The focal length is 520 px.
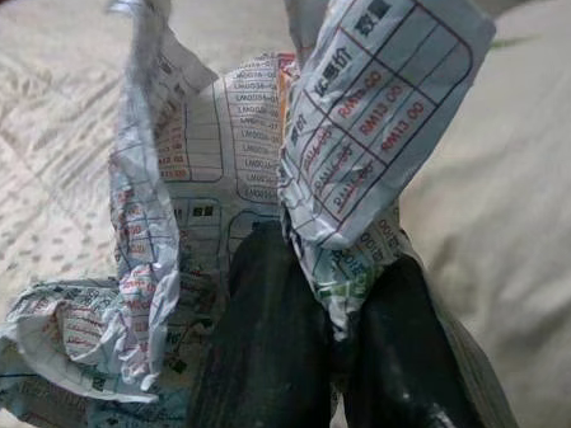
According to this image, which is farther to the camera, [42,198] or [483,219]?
[42,198]

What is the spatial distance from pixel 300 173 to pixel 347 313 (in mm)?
18

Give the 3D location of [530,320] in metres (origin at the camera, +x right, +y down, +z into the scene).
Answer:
(0.097, 0.042, 0.206)

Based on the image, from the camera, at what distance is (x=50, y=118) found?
0.58 m

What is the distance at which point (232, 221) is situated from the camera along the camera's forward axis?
3.94 inches

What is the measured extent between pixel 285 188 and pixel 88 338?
4.9 centimetres

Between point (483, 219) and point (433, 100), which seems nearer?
point (433, 100)

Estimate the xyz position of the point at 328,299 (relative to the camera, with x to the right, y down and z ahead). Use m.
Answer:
(0.005, 0.010, 0.064)

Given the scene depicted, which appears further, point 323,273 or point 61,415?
point 61,415

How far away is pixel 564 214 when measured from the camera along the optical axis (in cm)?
20.1

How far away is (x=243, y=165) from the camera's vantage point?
101 mm

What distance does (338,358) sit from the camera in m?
0.07

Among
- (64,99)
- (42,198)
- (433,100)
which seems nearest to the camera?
(433,100)

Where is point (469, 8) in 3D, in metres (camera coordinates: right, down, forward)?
(0.020, -0.022, 0.055)

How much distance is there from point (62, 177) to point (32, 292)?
1.282ft

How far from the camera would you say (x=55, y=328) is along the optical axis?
97 millimetres

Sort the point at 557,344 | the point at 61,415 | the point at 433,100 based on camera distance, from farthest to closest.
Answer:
1. the point at 557,344
2. the point at 61,415
3. the point at 433,100

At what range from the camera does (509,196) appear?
0.21 metres

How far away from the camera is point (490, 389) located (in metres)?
0.06

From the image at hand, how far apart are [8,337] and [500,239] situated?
0.18 meters

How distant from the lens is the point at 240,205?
100 mm

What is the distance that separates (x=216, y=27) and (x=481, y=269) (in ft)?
2.75
